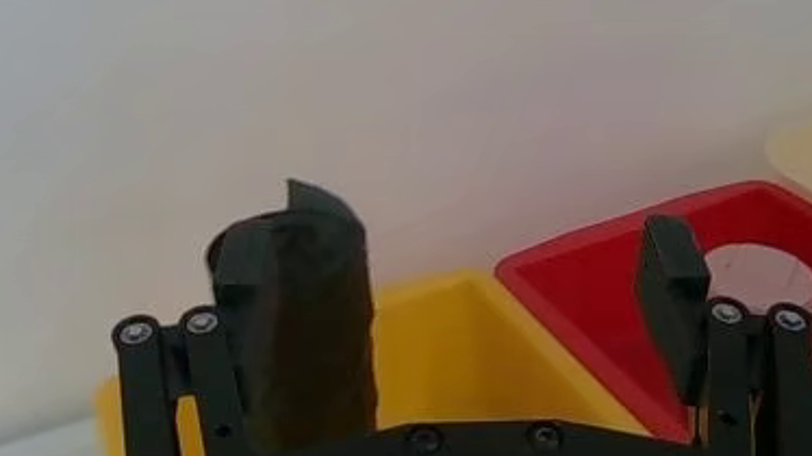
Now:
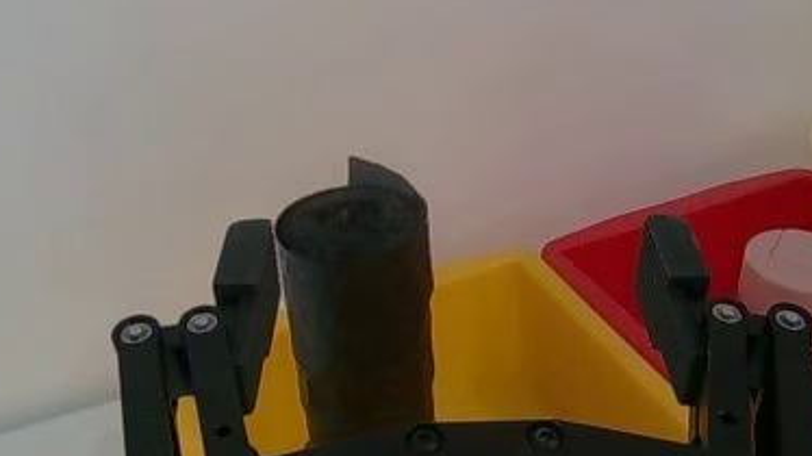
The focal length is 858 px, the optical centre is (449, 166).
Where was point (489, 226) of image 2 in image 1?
[441, 243]
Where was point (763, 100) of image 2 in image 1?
[718, 113]
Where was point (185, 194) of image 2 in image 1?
[122, 213]
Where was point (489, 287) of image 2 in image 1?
[440, 307]
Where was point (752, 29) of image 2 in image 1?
[706, 41]
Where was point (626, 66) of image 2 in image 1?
[580, 79]
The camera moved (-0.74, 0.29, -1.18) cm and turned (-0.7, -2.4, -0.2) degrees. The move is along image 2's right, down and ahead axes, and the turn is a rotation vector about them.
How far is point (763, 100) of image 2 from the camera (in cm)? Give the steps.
Same point in image 1: (718, 113)
Lens distortion: small
Without the rotation = (718, 113) rotated by (0.7, 2.4, 0.2) degrees = (758, 103)
Parallax in x = 758 - 763 = -5 px, too small to triangulate
Estimated depth ≈ 54.6 cm
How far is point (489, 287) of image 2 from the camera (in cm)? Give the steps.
Same point in image 1: (440, 307)
Lens distortion: small
Without the rotation = (440, 307) rotated by (0.7, 2.4, 0.2) degrees = (475, 296)
Parallax in x = 475 - 489 = -14 px
Pixels from centre = 475 - 449 = 26 px
Depth = (focal length · move right - pixels from centre · move ahead) / parallax = (858 · (-0.74) - 26 · (-1.18)) / (-14) = (-634.92 - (-30.68)) / (-14) = -604.24 / (-14) = 43.2 cm
